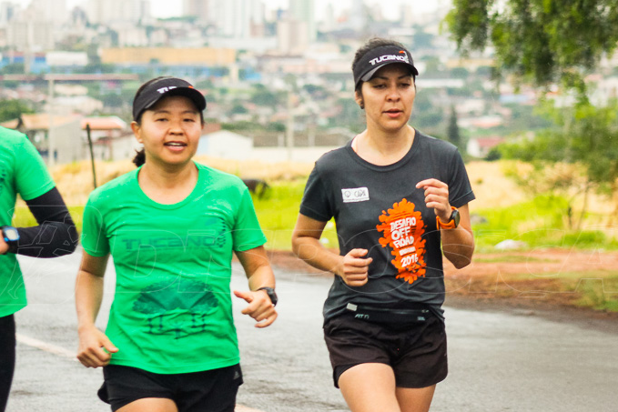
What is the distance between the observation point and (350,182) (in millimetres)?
4245

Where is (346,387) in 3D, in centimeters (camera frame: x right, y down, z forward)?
(14, 66, 407)

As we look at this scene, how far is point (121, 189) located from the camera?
12.7 ft

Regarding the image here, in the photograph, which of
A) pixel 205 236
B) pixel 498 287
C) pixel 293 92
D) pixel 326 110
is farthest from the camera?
pixel 293 92

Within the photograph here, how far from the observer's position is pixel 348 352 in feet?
13.5

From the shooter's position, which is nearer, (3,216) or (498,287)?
(3,216)

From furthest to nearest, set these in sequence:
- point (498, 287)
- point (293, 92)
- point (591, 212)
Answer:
1. point (293, 92)
2. point (591, 212)
3. point (498, 287)

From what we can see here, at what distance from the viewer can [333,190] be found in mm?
4293

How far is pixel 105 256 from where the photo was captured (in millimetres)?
3942

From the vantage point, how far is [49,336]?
33.8 ft

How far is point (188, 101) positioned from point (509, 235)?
12810 mm

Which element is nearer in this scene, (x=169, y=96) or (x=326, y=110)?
(x=169, y=96)

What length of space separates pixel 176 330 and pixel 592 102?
55.6 ft

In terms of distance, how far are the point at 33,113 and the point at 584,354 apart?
48.1ft

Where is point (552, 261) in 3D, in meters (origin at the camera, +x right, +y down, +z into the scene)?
(3.29, 0.75, 15.12)

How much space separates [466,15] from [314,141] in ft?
154

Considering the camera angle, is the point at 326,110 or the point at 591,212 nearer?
the point at 591,212

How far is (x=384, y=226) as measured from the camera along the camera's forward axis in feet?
13.6

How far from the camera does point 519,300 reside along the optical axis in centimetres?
1298

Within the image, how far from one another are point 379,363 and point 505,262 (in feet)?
40.1

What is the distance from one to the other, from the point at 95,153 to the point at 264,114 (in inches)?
1593

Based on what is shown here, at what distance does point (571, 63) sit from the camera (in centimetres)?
1366

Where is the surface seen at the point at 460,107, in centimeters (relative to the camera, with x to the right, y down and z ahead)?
(707, -460, 5267)
